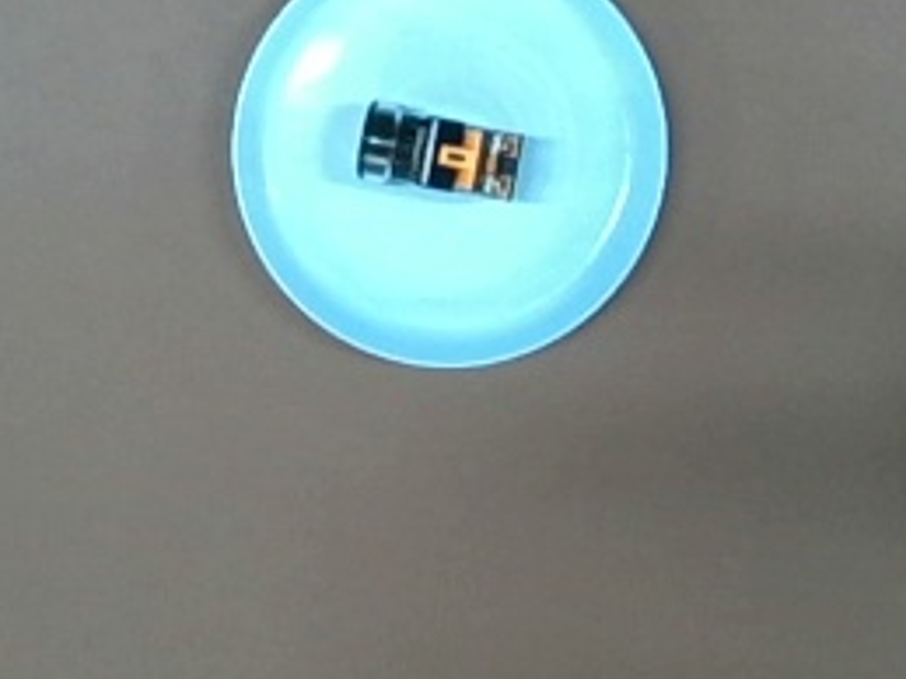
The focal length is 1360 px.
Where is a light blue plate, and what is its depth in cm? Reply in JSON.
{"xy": [477, 29], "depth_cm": 58.6}
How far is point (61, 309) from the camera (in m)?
0.604
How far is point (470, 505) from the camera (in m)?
0.615
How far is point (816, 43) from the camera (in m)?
0.595
